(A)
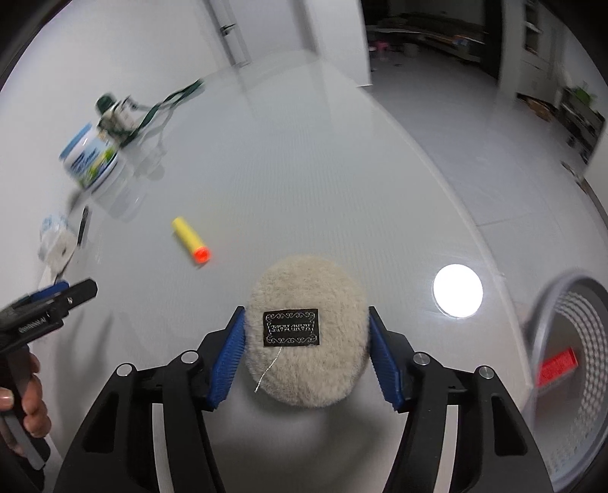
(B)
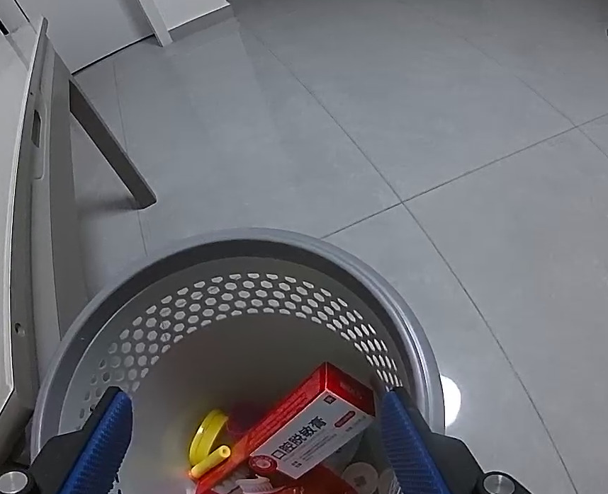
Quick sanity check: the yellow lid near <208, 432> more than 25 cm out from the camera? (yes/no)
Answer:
yes
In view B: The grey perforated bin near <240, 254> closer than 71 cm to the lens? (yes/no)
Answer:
yes
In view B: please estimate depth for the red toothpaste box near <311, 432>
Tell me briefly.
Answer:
It's about 33.2 cm away.
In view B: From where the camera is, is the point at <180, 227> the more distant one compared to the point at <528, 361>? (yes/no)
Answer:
yes
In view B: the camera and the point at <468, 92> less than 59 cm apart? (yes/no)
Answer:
no
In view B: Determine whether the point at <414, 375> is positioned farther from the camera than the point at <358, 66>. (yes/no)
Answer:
no
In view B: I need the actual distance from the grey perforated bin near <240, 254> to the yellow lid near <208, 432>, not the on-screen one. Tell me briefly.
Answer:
Around 22.3 cm.
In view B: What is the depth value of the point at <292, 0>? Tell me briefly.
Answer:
About 220.9 cm.
